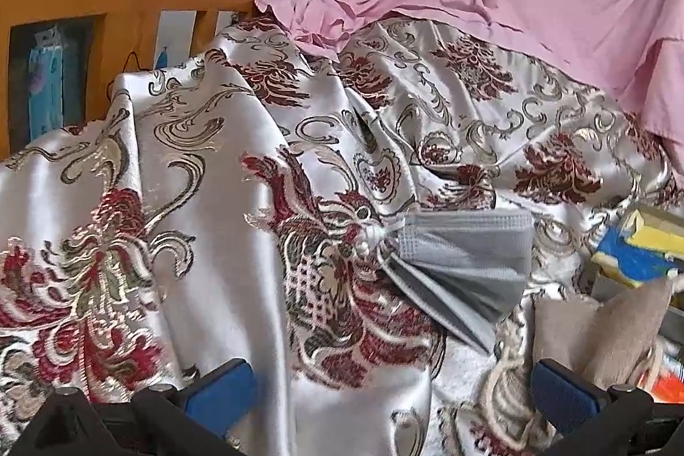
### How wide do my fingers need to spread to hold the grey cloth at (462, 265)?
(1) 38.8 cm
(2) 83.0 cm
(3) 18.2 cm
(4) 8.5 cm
4

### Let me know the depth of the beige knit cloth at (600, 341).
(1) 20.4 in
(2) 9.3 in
2

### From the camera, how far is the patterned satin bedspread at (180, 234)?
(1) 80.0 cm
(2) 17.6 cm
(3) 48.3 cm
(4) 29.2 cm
2

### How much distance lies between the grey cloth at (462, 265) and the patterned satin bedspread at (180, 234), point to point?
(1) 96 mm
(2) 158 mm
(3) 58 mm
2

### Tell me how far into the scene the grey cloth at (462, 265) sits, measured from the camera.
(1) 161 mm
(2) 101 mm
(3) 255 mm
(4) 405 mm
3

